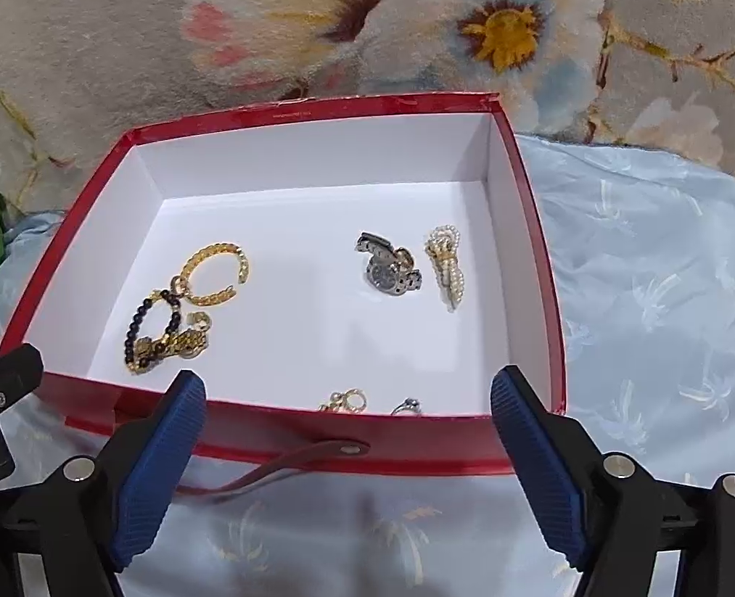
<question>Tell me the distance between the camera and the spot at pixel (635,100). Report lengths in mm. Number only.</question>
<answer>339</answer>
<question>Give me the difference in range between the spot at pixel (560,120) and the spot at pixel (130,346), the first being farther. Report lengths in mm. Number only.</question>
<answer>65</answer>
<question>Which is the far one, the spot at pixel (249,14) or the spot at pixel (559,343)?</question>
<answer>spot at pixel (249,14)</answer>
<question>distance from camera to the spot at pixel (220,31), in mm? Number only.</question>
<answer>299</answer>
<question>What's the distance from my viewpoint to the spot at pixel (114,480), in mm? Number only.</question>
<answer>68</answer>
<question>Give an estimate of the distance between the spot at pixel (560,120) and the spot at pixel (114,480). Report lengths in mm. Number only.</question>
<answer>433</answer>
